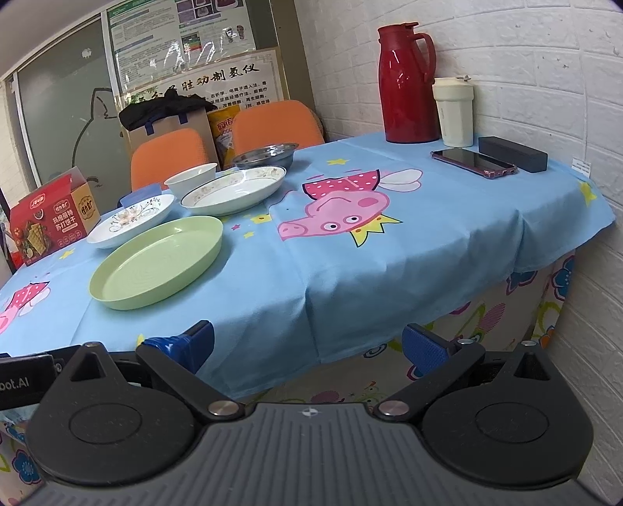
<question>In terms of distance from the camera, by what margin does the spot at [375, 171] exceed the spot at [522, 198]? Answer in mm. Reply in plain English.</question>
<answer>About 173 millimetres.</answer>
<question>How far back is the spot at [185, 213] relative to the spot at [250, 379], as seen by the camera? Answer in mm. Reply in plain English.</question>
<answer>Approximately 250 millimetres.</answer>
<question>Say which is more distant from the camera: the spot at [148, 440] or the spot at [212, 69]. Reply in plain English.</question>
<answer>The spot at [212, 69], I'd say.</answer>
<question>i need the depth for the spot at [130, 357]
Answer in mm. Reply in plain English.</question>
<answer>It's about 78 millimetres away.</answer>
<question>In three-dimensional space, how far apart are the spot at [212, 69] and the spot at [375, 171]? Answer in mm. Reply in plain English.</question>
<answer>Roughly 1401 millimetres.</answer>
